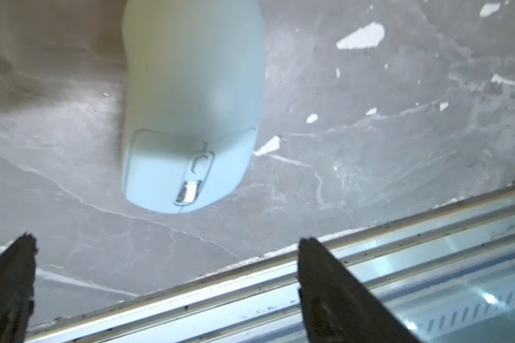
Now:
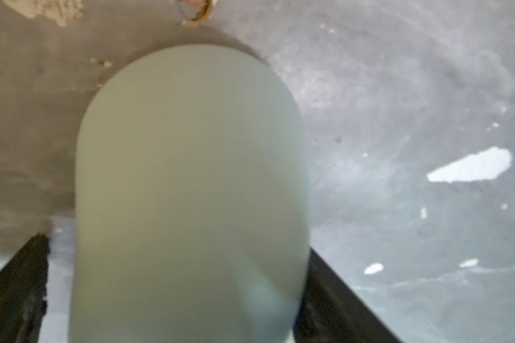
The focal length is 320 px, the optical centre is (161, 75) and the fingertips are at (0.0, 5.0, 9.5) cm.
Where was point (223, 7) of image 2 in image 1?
out of view
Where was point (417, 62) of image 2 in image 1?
out of view
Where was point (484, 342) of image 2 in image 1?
[391, 178]
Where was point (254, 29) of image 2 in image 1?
out of view
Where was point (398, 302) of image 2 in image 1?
[331, 146]
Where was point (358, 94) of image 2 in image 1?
out of view
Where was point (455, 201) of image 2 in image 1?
[356, 63]
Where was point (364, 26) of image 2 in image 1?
out of view
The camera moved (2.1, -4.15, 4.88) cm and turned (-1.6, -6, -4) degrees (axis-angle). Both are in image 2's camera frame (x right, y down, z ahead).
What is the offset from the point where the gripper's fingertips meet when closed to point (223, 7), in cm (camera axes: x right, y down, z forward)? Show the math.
Same point in image 1: out of view, so can't triangulate
Depth ≈ 7.7 cm
Right of the camera = (x - centre x) · depth / focal length = (223 - 161) · 7.7 / 320 = 1.5 cm
Down from the camera = (y - centre y) · depth / focal length = (7 - 75) · 7.7 / 320 = -1.6 cm
From the fingertips = (right, down, depth) - fingertips = (1.5, -1.6, 7.7) - (0.0, 5.0, 9.5) = (1.5, -6.6, -1.8) cm
Between the fingers? no
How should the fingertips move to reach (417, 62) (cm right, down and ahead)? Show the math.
Same point in image 1: out of view, so can't triangulate
Depth ≈ 8.6 cm
Right of the camera = (x - centre x) · depth / focal length = (417 - 161) · 8.6 / 320 = 6.9 cm
Down from the camera = (y - centre y) · depth / focal length = (62 - 75) · 8.6 / 320 = -0.3 cm
From the fingertips = (right, down, depth) - fingertips = (6.9, -0.3, 8.6) - (0.0, 5.0, 9.5) = (6.9, -5.3, -0.9) cm
Between the fingers? no
